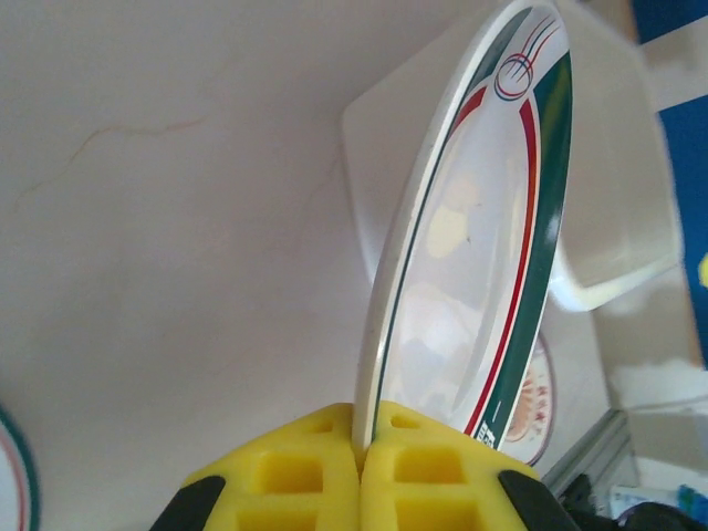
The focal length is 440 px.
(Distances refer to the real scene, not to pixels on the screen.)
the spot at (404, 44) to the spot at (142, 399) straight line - 43.2 cm
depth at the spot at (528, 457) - 50.5 cm
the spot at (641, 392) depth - 75.1 cm
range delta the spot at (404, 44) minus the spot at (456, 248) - 31.8 cm
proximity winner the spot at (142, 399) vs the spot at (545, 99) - The spot at (545, 99)
